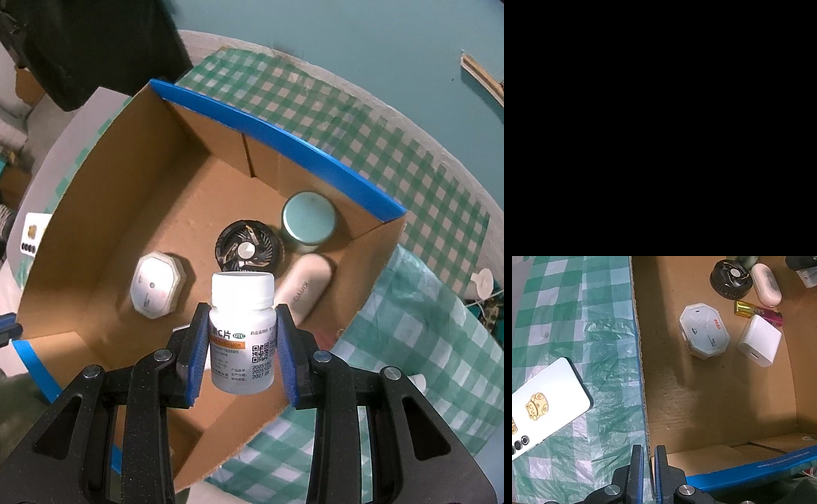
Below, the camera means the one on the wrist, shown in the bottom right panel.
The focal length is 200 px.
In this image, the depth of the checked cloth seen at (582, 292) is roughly 0.24 meters.
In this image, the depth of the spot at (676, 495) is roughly 0.07 meters.
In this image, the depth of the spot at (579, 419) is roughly 0.22 meters.
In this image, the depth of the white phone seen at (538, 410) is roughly 0.21 meters.
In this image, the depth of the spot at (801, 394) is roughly 0.24 meters.
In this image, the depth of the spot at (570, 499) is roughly 0.20 meters.
